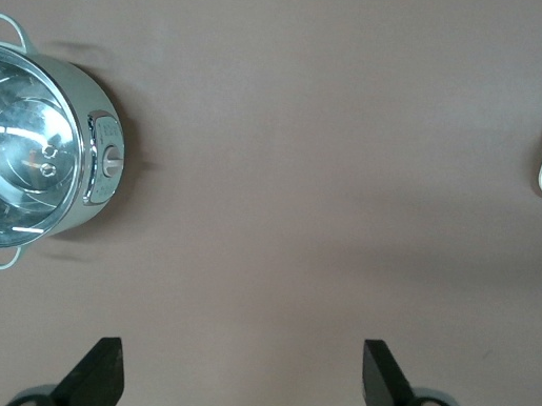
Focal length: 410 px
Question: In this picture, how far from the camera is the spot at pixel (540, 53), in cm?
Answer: 55 centimeters.

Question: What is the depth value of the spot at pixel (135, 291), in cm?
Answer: 64 centimeters.

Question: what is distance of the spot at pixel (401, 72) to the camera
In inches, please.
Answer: 22 inches.

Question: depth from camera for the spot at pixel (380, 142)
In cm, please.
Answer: 58 centimeters.

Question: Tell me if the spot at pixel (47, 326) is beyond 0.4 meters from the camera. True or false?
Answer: True.

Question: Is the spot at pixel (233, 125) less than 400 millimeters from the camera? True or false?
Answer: False.

